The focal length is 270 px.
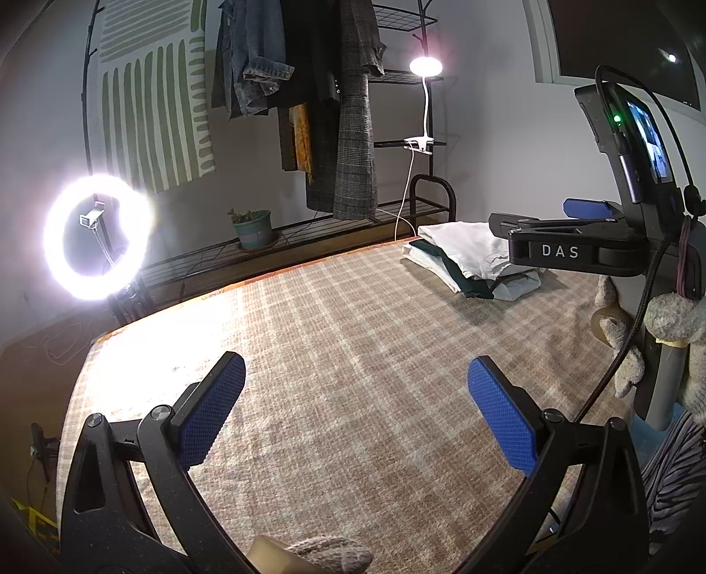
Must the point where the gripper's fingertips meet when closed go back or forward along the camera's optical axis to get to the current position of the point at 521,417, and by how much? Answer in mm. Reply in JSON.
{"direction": "back", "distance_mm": 66}

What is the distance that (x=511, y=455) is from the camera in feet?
0.210

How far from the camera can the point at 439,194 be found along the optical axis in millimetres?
1366

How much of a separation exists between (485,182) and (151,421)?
159.0 cm

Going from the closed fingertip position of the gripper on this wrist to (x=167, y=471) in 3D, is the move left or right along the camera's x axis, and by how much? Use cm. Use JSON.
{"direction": "left", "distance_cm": 4.3}

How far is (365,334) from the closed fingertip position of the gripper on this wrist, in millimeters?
294

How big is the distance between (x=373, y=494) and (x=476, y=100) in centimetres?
164.0

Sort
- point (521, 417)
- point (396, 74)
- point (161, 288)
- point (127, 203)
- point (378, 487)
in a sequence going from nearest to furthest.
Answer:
1. point (521, 417)
2. point (378, 487)
3. point (127, 203)
4. point (396, 74)
5. point (161, 288)

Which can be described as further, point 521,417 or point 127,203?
point 127,203

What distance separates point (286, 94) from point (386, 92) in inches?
35.93

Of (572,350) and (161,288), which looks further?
(161,288)

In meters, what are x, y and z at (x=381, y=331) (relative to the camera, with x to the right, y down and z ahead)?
(0.044, 0.080, 0.423)

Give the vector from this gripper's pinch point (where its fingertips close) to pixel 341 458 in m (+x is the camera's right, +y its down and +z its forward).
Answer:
(-0.013, 0.159, 0.121)

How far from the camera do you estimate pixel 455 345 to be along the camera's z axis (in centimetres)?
38.0

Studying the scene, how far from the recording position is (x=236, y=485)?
0.715 feet

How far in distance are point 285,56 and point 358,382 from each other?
851 mm

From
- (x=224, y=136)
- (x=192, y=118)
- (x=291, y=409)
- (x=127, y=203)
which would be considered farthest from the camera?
(x=224, y=136)

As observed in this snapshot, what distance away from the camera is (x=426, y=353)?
373 mm

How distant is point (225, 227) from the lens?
1339 millimetres

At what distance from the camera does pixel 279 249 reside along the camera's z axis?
963 millimetres

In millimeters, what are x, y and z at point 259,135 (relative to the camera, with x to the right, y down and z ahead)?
(-478, -732, 1172)

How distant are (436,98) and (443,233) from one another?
1.376 m

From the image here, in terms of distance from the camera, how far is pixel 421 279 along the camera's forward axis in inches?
21.18

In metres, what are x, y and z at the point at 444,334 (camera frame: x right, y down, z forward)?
(0.141, 0.083, 0.403)

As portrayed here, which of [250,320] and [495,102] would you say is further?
[495,102]

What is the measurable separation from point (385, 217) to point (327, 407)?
37.70 inches

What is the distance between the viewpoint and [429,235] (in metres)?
0.575
